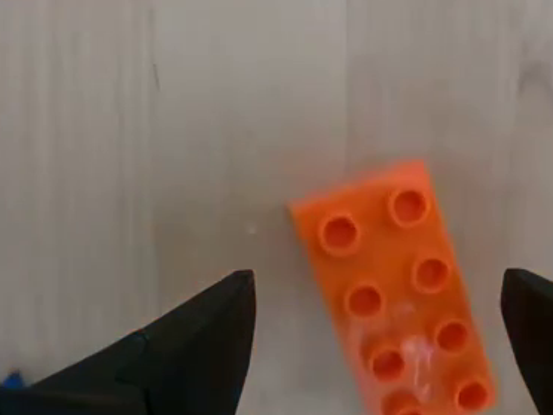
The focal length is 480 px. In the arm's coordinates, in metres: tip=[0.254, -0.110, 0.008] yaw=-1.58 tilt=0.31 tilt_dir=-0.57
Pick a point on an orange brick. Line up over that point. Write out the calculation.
Orange brick: at (369, 226)
Spot straight below the gripper: (377, 288)
Error right in the picture ≈ -0.003 m
Error up in the picture ≈ 0.014 m
Picture right, in the arm's axes = (cos(yaw), sin(yaw)) = (cos(-1.58), sin(-1.58)) = (-0.009, -1.000)
Picture up, in the arm's axes = (-sin(yaw), cos(yaw)) = (1.000, -0.009)
Move = error right * picture right + error up * picture up = -0.003 * (-0.009, -1.000) + 0.014 * (1.000, -0.009) = (0.014, 0.003) m
Target = tip + move = (0.254, -0.110) + (0.014, 0.003) = (0.268, -0.107) m
Distance to move = sqrt(0.014^2 + 0.003^2) = 0.014 m
Already lined up (within 0.02 m)? 0.014 < 0.02, so yes
